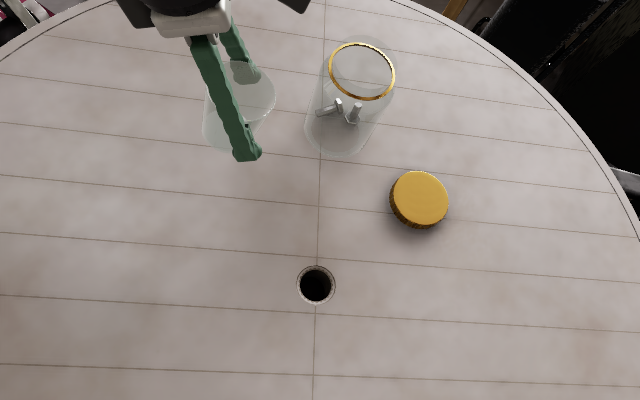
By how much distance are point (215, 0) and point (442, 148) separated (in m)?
0.400

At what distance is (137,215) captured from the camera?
1.633 feet

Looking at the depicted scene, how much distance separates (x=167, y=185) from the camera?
0.517 m

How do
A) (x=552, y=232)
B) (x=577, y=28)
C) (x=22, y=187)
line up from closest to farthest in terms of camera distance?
(x=22, y=187) → (x=552, y=232) → (x=577, y=28)

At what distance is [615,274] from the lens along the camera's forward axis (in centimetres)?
58.8

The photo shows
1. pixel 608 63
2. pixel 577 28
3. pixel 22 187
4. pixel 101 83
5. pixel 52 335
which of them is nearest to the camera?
pixel 52 335

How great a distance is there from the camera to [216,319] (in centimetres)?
47.4

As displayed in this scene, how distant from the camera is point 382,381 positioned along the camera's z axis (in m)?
0.484

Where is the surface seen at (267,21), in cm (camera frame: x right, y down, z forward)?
(-7.2, -24.3, 62.9)

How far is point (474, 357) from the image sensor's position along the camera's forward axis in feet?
1.682

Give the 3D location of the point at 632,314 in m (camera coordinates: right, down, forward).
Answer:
(0.387, 0.142, 0.572)

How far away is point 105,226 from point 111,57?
21.7cm

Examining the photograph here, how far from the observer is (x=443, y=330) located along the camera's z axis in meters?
0.517

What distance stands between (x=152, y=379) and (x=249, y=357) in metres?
0.094

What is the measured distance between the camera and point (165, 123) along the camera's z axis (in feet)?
1.784

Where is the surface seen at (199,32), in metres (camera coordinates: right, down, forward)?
(-0.078, -0.109, 0.300)

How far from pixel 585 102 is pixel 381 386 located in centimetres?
138.0

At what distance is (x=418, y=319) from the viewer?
51.7 centimetres

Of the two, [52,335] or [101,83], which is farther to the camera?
[101,83]

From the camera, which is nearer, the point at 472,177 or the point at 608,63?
the point at 472,177

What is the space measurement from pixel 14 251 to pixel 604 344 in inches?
26.03

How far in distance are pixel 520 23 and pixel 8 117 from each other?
130.9cm

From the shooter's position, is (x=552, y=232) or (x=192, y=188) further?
(x=552, y=232)
